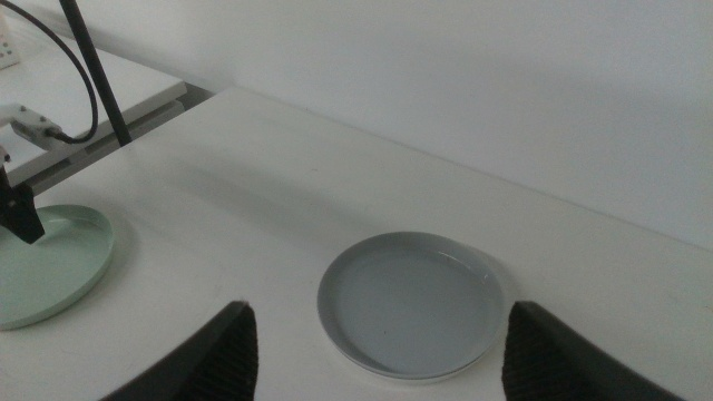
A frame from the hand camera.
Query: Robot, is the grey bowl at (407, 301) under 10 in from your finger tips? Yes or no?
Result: no
